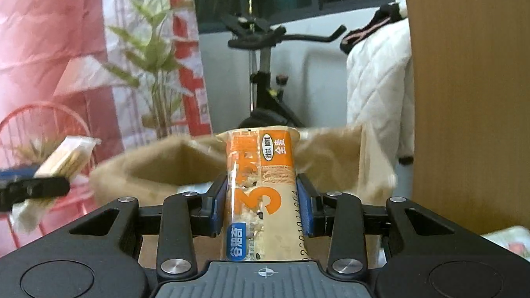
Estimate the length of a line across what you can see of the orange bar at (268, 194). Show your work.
Actual size ≈ 2.8 cm
Edges: (228, 194), (296, 194)
Size in the image = 296 - 228 = 68 px
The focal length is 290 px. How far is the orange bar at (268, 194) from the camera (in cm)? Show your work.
Distance from the camera = focal length * actual size / size in the image = 290 * 2.8 / 68 = 11.9 cm
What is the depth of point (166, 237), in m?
0.068
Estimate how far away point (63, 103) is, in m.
0.825
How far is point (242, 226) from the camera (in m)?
0.102
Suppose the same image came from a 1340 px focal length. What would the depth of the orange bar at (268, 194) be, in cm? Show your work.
Distance from the camera = focal length * actual size / size in the image = 1340 * 2.8 / 68 = 55.2 cm
